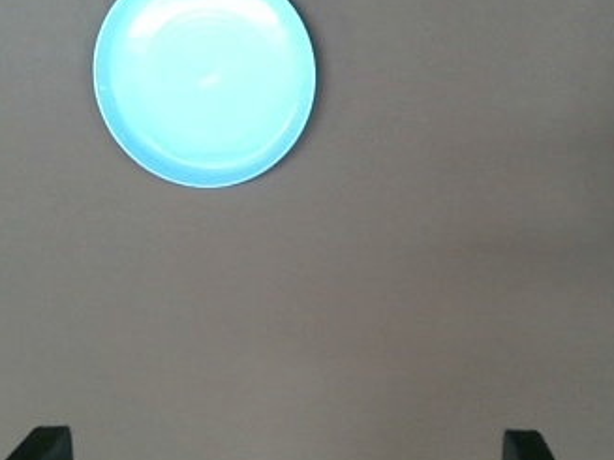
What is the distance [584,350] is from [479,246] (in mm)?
133

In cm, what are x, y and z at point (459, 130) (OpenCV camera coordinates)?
(12.8, -8.3, 60.3)

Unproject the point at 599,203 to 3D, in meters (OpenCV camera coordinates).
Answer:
(0.248, -0.022, 0.605)

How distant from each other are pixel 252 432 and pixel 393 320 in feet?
0.56

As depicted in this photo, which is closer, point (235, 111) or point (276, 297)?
point (235, 111)

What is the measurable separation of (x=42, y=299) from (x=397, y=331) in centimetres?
32.3

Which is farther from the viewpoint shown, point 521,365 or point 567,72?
point 521,365

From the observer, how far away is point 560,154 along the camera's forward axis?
59.9 centimetres

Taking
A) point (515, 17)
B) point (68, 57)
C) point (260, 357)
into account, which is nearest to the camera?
point (515, 17)

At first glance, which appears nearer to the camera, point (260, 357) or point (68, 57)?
point (68, 57)

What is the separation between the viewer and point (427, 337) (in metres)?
0.65

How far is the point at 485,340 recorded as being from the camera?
25.33 inches

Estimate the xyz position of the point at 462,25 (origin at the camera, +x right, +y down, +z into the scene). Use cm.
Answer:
(12.7, -16.7, 58.2)

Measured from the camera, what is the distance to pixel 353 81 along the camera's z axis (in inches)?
23.69

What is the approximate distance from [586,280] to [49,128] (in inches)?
19.04

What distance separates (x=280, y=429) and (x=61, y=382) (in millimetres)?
209

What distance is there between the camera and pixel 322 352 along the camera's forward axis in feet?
2.17

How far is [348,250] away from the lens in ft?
2.09

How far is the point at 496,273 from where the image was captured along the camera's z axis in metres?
0.63

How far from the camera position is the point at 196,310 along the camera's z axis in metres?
0.66

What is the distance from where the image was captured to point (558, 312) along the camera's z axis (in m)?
0.63

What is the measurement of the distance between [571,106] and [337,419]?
346 mm

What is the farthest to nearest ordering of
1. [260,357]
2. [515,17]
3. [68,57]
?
1. [260,357]
2. [68,57]
3. [515,17]
